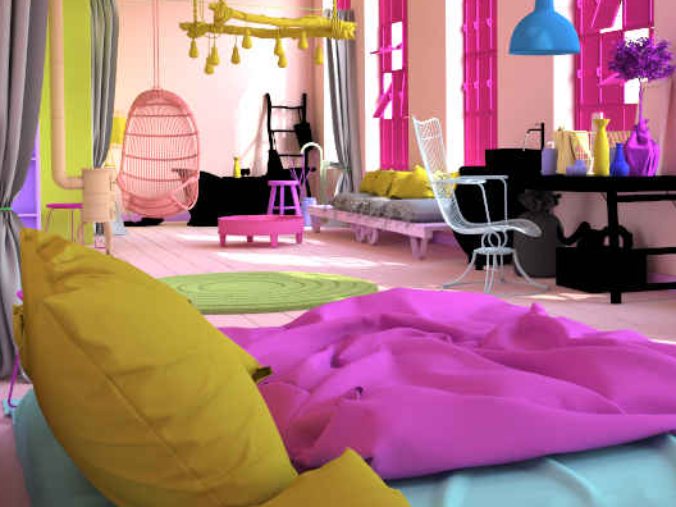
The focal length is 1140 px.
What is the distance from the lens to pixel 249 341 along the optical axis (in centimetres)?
390

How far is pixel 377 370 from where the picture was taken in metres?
3.33

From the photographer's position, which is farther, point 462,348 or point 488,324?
point 488,324

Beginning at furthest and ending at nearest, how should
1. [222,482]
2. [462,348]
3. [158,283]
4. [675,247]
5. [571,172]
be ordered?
[571,172] > [675,247] > [462,348] > [158,283] > [222,482]

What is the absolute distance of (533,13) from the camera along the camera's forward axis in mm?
7971

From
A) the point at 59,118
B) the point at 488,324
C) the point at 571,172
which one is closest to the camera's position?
the point at 488,324

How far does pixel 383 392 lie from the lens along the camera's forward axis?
9.52 feet

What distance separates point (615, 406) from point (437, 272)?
6.16 meters

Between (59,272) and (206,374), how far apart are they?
0.43 metres

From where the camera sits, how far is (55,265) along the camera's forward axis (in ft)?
8.73

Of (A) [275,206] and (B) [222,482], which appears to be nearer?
(B) [222,482]

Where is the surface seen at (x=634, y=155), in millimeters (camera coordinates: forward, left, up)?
(7399, -1969, 648)

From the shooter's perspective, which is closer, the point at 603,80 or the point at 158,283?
the point at 158,283

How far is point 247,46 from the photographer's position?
35.1ft

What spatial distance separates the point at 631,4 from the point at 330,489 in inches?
272

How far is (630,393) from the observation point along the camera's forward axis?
3.09 meters

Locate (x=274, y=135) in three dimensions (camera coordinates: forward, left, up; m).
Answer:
(15.94, 0.88, 1.66)

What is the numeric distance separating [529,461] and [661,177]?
478 cm

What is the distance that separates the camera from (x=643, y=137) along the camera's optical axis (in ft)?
24.3

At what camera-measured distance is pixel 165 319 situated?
2.46m

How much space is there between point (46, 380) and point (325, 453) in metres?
0.70

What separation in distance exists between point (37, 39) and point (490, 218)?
488cm

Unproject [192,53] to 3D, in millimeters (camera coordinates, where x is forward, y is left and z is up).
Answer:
(11735, 1489, 2064)
